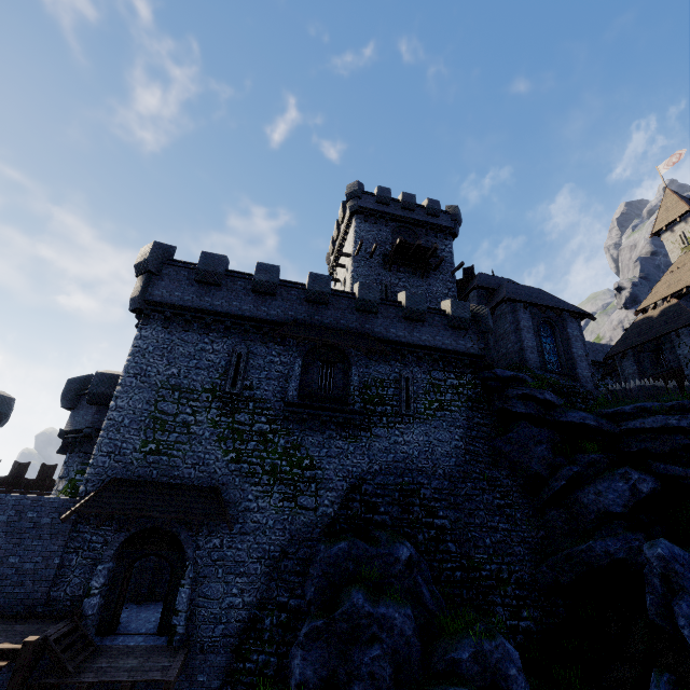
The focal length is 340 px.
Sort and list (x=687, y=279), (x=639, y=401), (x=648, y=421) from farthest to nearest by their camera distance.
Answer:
(x=687, y=279)
(x=639, y=401)
(x=648, y=421)

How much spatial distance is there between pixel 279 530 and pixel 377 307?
41.4ft

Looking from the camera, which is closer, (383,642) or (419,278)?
(383,642)

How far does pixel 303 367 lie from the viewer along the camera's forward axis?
1909cm

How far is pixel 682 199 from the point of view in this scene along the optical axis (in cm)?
3647

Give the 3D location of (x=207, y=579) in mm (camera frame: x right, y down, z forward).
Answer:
(-5600, 9553, 14055)

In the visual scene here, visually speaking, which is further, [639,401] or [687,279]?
[687,279]

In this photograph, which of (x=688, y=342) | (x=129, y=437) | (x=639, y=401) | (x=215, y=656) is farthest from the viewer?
(x=688, y=342)

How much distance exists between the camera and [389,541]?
14023 mm

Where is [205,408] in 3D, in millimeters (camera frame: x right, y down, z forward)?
(-6747, 3048, 16672)

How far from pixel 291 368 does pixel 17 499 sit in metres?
12.2

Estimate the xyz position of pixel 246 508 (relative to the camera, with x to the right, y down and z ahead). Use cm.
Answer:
(-440, 729, 1539)

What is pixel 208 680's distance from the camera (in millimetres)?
12773

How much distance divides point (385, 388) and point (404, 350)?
2610 mm

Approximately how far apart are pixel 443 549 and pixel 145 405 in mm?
15332

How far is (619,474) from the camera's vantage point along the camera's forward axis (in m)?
16.2

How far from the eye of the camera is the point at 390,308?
69.1ft

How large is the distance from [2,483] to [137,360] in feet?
68.2

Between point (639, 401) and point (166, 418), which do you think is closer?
point (166, 418)

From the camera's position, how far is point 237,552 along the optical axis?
48.1 feet

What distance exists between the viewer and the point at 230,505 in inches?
602

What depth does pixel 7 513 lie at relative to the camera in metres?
13.4

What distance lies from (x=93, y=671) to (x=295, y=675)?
20.6 ft
